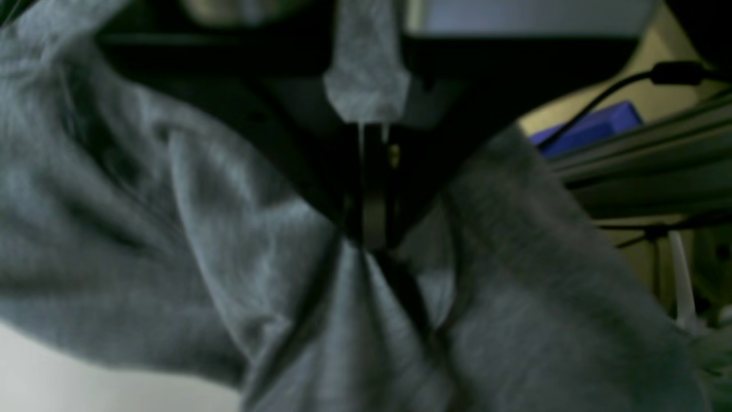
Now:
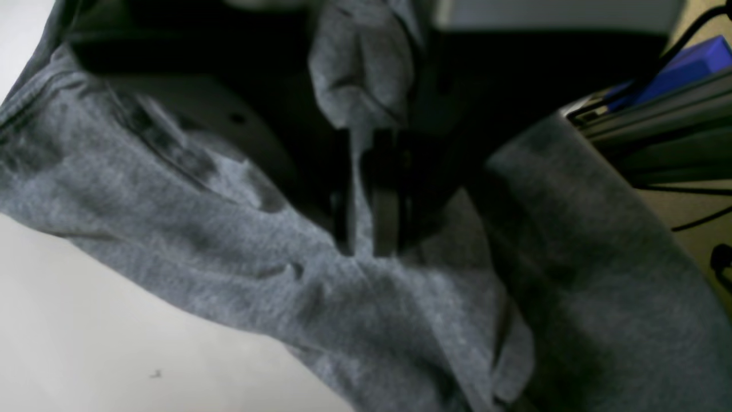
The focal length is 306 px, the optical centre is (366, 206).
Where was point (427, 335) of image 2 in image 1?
[456, 377]
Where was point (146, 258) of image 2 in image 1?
[92, 319]
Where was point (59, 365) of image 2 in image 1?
out of view
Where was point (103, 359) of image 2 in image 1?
out of view
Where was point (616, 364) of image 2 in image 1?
[601, 378]
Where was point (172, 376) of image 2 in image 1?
out of view
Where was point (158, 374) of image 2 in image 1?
out of view
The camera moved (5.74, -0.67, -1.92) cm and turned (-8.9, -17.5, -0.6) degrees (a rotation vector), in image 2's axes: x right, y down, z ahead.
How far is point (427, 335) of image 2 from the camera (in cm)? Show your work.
Same point in image 1: (456, 377)
Lens distortion: small
Without the rotation = (456, 377) rotated by (8.9, 17.5, 0.6) degrees = (557, 340)
Parallax in x = 557 - 427 = 130 px
Pixels from centre = 557 - 366 = 191 px
Depth = (focal length × move right - pixels from centre × move ahead) / parallax = (306 × 5.74 - 191 × (-1.92)) / 130 = (1756.44 - (-366.72)) / 130 = 2123.16 / 130 = 16.3 cm
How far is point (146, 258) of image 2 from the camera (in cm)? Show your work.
Same point in image 1: (92, 319)
Lens distortion: small
Without the rotation = (92, 319) rotated by (8.9, 17.5, 0.6) degrees = (233, 250)
Parallax in x = 233 - 146 = 87 px
Pixels from centre = 233 - 366 = -133 px
Depth = (focal length × move right - pixels from centre × move ahead) / parallax = (306 × 5.74 - (-133) × (-1.92)) / 87 = (1756.44 - 255.36) / 87 = 1501.08 / 87 = 17.3 cm
